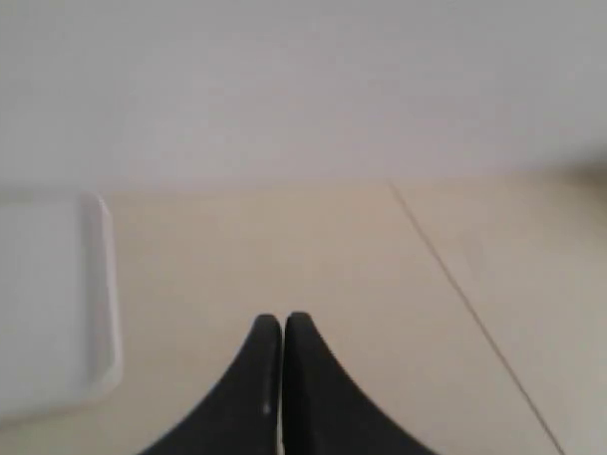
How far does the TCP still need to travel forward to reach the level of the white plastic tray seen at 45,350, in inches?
9.9 inches
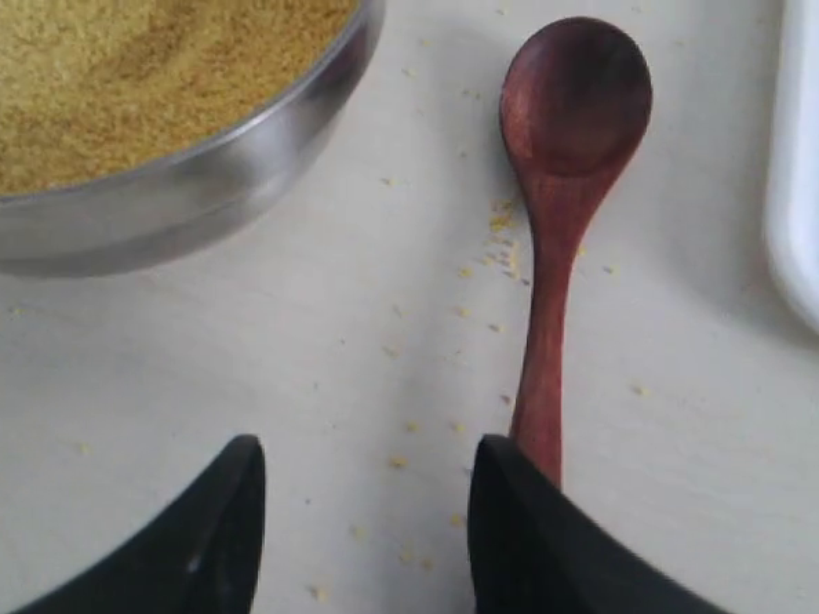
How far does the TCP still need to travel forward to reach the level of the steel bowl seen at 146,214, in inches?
0.7 inches
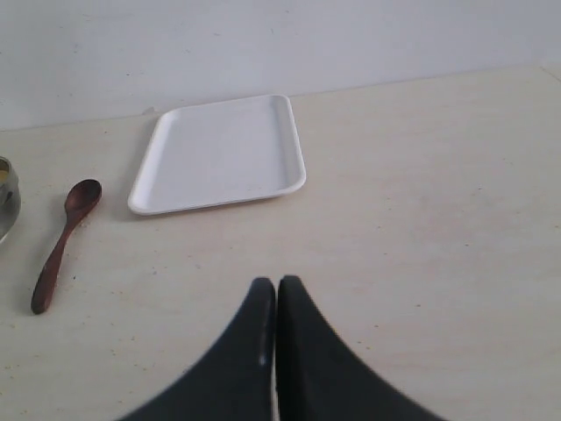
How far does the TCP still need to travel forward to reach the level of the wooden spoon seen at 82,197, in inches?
14.1 inches
